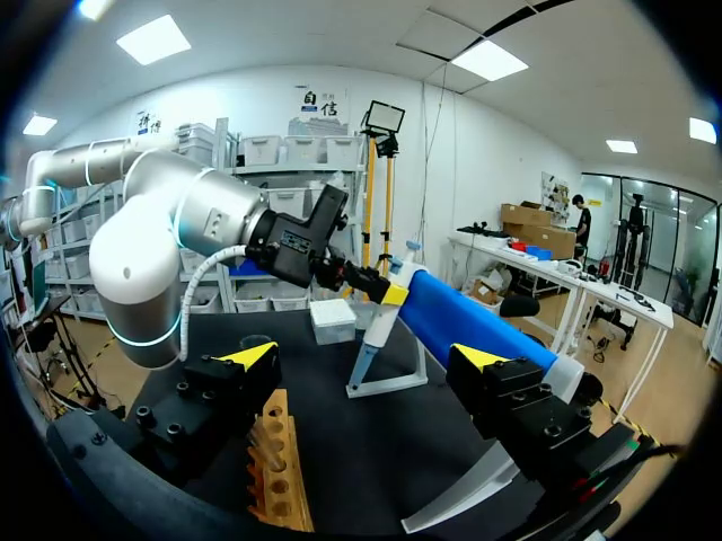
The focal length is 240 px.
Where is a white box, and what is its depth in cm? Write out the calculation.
Pixel: (332, 316)
Endpoints: (312, 323), (355, 319)
Size in the image = sqrt((355 - 312)^2 + (323 - 319)^2) = 43 px
Real size: about 10.6 cm
Depth = focal length * real size / size in the image = 240 * 10.6 / 43 = 59.2 cm
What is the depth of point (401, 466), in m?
0.252
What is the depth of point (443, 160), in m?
2.510
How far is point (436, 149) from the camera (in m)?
2.450
